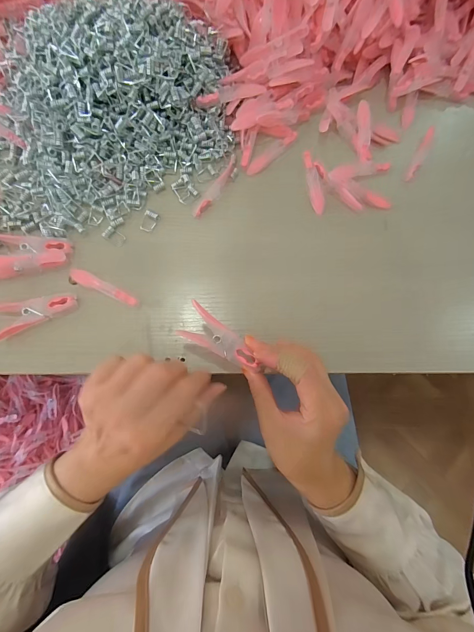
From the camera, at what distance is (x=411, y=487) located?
3.044 feet

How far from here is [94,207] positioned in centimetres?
32.4

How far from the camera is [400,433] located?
3.267 feet

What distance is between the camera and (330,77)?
1.205 feet

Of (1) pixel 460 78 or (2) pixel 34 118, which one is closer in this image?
(2) pixel 34 118

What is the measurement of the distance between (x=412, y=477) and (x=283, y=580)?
0.964 metres

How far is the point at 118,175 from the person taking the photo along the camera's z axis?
0.327 meters

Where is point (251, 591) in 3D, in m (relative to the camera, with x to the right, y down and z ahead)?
(0.009, 0.177, 0.194)

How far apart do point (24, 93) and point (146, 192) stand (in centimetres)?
16.4

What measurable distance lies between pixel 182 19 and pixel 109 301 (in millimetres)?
322

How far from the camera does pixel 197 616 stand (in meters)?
0.177

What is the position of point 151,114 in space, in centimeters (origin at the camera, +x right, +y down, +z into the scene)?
(-9.2, -21.7, 32.5)

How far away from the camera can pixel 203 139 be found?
0.340 meters

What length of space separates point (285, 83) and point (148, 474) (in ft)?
1.750

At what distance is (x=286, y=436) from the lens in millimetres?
243

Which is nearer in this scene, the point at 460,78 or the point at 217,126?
the point at 217,126

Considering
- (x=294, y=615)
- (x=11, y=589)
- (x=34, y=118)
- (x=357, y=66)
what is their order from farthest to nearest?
(x=357, y=66) → (x=34, y=118) → (x=11, y=589) → (x=294, y=615)

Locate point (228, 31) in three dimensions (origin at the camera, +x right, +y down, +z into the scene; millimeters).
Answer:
(-10, -329, 349)

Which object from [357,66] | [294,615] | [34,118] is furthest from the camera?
[357,66]

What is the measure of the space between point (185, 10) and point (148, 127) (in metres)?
0.152

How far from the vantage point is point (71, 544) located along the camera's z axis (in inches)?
14.93

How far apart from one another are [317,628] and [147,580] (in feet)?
0.364

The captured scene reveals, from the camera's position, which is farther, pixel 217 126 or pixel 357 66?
pixel 357 66
